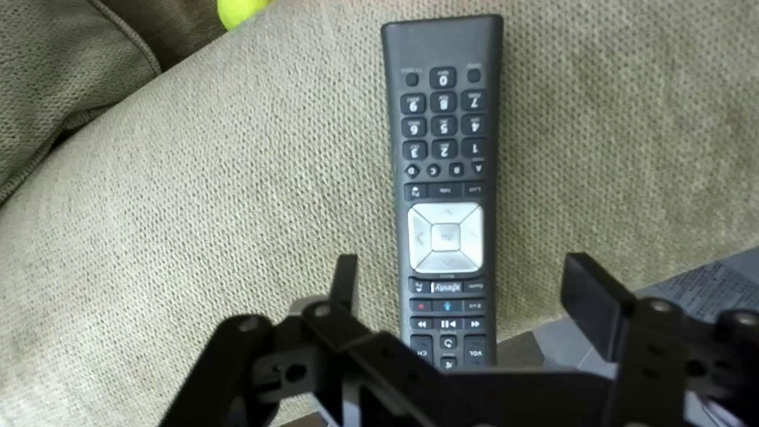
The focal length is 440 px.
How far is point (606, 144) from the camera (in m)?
0.199
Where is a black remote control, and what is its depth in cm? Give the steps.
Location: (441, 51)
Edges: (394, 197), (494, 190)
Span in the image = √((494 - 394)² + (197 - 190)²) = 100 px
Actual span ≈ 4.3 cm
Depth = focal length · actual span / span in the image = 440 · 4.3 / 100 = 18.9 cm
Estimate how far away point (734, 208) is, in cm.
21.6
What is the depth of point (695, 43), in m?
0.186
